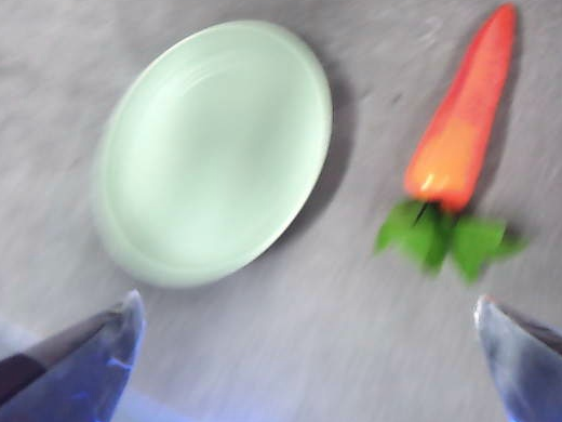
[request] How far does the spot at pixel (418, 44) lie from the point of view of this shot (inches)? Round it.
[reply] 13 inches
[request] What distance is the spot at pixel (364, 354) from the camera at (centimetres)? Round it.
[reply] 30 centimetres
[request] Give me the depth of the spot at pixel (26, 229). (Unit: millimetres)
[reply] 468 millimetres
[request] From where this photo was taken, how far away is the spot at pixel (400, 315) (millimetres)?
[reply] 297 millimetres
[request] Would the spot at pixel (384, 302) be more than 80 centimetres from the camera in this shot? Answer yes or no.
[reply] no
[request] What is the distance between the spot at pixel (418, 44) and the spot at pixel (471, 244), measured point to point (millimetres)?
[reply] 157 millimetres
